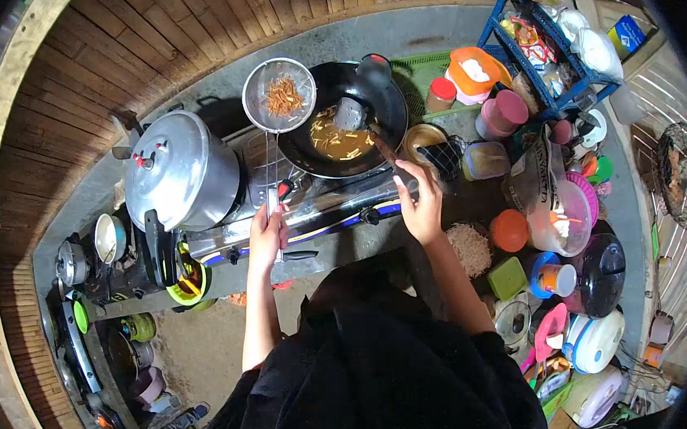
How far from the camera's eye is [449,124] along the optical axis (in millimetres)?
749

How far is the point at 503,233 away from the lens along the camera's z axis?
24.84 inches

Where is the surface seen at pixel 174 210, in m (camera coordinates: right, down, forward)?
(-0.357, -0.012, 0.446)

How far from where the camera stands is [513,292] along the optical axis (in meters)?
0.592

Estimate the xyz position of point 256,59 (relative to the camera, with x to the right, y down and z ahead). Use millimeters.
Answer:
(-237, -445, 583)

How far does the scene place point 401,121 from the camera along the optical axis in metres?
0.542

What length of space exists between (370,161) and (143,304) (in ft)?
3.559

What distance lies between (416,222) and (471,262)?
0.406 metres

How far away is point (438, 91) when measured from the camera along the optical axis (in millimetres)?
672

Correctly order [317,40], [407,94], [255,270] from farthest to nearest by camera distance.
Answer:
[407,94] → [317,40] → [255,270]

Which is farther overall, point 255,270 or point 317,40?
point 317,40

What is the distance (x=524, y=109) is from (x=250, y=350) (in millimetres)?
916

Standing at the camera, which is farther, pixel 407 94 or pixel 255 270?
pixel 407 94

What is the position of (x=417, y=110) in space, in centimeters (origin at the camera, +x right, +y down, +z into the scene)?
(25.1, -34.9, 76.7)

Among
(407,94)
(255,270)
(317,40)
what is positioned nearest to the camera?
(255,270)

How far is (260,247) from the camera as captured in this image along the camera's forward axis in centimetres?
38.1

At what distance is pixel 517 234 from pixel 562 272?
19.5 centimetres

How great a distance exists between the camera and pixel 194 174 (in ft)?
1.482

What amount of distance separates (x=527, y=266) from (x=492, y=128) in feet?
1.428

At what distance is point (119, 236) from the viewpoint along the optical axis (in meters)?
0.657

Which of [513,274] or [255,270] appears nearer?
[255,270]

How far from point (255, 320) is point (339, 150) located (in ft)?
1.446

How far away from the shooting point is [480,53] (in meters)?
0.600
